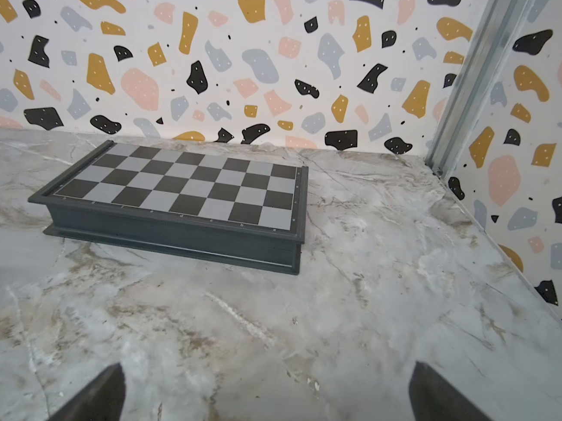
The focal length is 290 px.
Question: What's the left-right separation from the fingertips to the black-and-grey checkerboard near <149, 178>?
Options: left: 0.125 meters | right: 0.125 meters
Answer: left: 0.125 meters

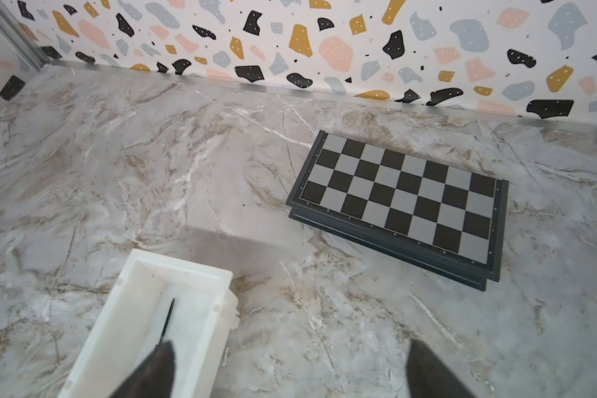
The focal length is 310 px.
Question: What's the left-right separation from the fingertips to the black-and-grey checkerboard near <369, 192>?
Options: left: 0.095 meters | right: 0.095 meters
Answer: right: 0.095 meters

